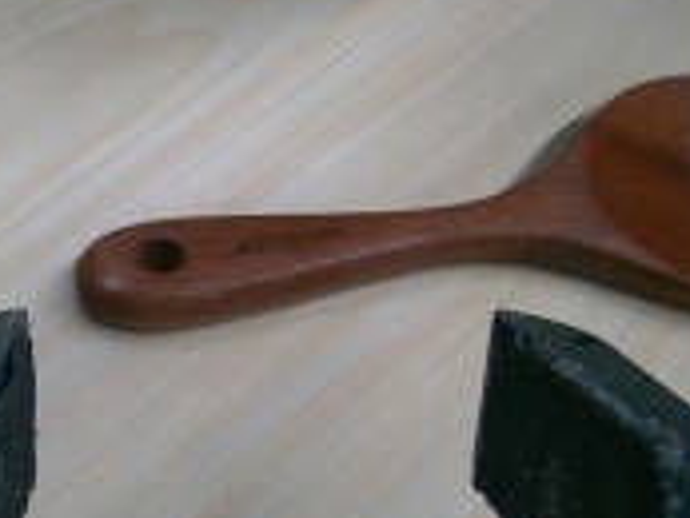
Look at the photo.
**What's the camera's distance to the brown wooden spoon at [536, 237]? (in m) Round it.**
The brown wooden spoon at [536, 237] sits about 0.21 m away.

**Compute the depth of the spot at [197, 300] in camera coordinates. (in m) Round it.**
About 0.18 m from the camera.

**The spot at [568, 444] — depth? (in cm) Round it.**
9 cm.

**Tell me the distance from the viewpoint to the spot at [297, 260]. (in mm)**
Its depth is about 187 mm.

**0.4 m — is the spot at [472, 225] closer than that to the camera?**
Yes

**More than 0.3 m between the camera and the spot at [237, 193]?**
No

